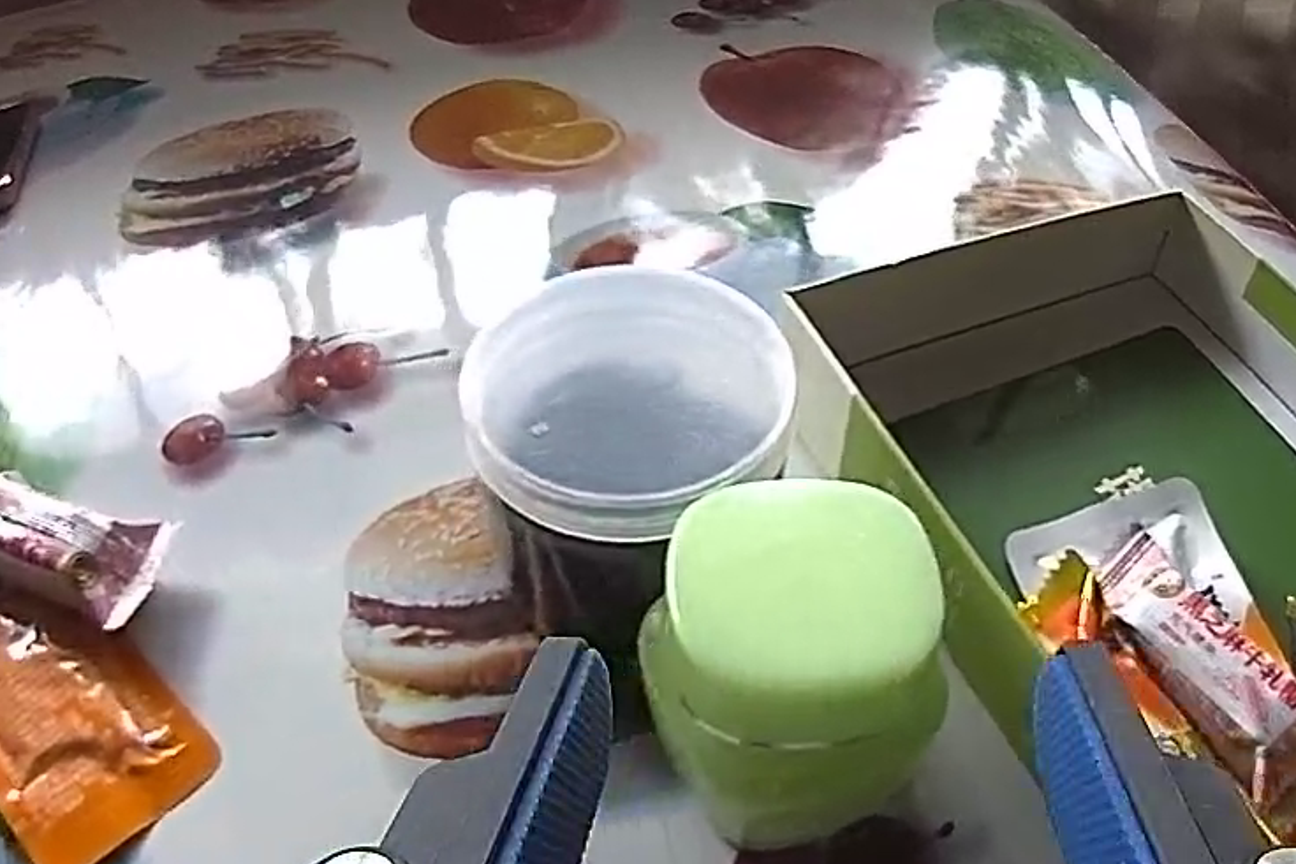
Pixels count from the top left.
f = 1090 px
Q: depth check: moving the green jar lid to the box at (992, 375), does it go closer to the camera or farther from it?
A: farther
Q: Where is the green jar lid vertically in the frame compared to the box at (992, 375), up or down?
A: down
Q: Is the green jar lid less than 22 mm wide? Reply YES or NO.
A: NO
